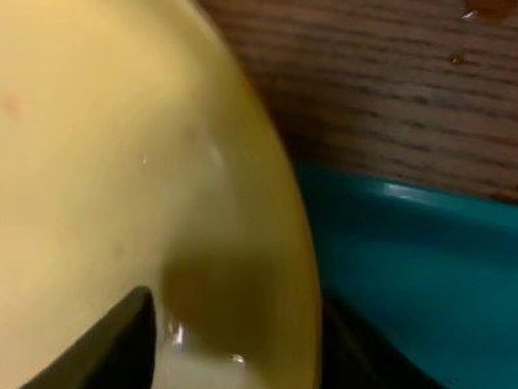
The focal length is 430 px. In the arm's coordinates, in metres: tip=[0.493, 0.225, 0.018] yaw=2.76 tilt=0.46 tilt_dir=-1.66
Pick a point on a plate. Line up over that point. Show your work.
Plate: at (10, 114)
Where the gripper would land: (233, 305)
Gap right in the picture ≈ -0.054 m
Gap up in the picture ≈ 0.044 m
Picture right, in the arm's axes = (cos(yaw), sin(yaw)) = (cos(2.76), sin(2.76)) = (-0.928, 0.372)
Picture up, in the arm's axes = (-sin(yaw), cos(yaw)) = (-0.372, -0.928)
Move = gap right × picture right + gap up × picture up = -0.054 × (-0.928, 0.372) + 0.044 × (-0.372, -0.928) = (0.034, -0.061) m
Target = tip + move = (0.493, 0.225) + (0.034, -0.061) = (0.527, 0.164) m
Length of the move = √(0.034² + (-0.061)²) = 0.070 m
Lined up before moving (within 0.02 m)? 0.070 ≥ 0.02, so no
